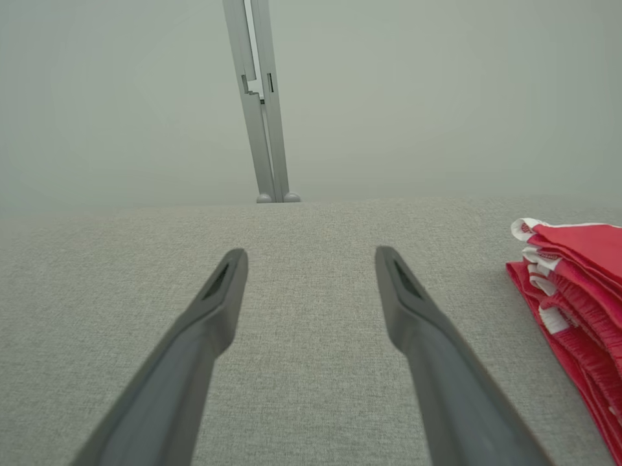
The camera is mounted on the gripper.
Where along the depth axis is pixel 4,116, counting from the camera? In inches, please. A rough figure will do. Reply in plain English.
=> In camera coordinates, pixel 4,116 has a depth of 28 in.
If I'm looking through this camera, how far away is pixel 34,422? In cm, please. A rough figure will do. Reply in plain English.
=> Pixel 34,422 lies at roughly 21 cm from the camera.
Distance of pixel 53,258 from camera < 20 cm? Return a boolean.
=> false
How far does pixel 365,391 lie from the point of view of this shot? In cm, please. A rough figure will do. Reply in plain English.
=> Pixel 365,391 lies at roughly 21 cm from the camera.
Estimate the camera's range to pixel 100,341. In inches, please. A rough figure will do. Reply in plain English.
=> The depth of pixel 100,341 is 10 in.
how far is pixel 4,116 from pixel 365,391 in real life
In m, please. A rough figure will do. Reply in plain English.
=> Taking depth into account, pixel 365,391 and pixel 4,116 are 0.99 m apart.
